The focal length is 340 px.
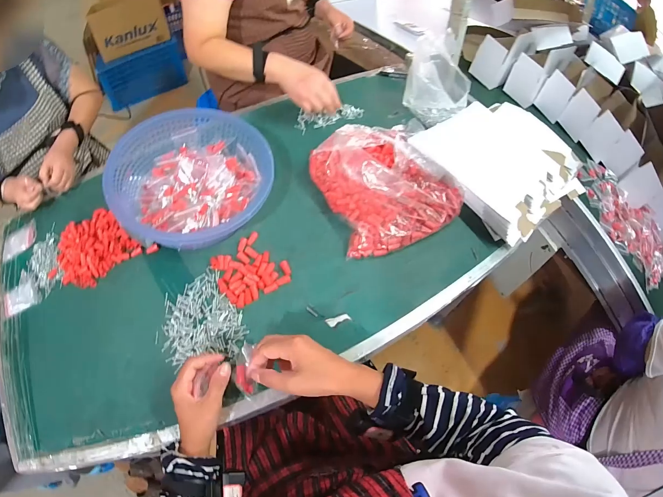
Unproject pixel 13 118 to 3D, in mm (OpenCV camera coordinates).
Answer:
(-700, -291, 456)

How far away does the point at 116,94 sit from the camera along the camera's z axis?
1650mm

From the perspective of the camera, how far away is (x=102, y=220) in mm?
516

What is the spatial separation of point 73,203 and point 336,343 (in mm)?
612

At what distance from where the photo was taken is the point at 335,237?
559 mm

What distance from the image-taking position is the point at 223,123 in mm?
566

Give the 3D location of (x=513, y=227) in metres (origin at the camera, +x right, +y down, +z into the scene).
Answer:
(0.334, -0.030, 0.543)

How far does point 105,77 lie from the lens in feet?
5.162

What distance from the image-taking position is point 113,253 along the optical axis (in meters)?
0.494

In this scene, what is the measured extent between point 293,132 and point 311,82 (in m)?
0.119

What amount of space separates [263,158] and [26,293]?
518mm

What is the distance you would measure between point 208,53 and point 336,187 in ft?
1.309

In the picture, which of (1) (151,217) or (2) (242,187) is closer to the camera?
(1) (151,217)

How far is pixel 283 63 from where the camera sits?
1.940ft

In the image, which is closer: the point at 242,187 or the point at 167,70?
the point at 242,187

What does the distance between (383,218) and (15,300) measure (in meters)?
0.694

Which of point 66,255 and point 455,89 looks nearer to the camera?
point 66,255

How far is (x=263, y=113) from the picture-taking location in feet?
2.329

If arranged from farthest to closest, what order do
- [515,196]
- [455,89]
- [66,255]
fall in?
[455,89], [515,196], [66,255]

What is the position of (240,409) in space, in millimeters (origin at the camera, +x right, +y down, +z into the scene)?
(-113, 222, 410)

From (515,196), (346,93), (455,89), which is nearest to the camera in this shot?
(515,196)

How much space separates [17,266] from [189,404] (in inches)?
19.57

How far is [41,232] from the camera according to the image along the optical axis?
0.505 m
